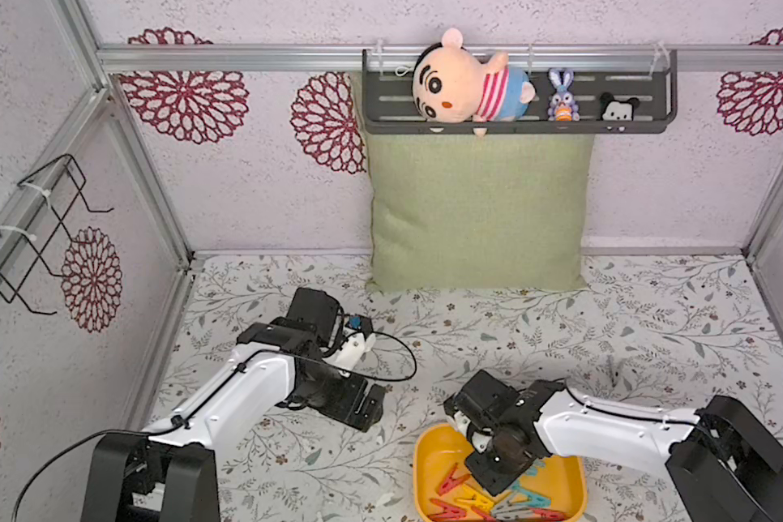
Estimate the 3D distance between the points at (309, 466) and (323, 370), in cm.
25.9
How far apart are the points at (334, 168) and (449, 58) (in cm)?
36.9
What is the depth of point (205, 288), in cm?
118.8
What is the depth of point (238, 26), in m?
0.935
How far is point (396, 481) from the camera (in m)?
0.933
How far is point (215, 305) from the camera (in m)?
1.160
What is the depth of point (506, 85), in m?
0.875
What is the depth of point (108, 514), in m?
0.467
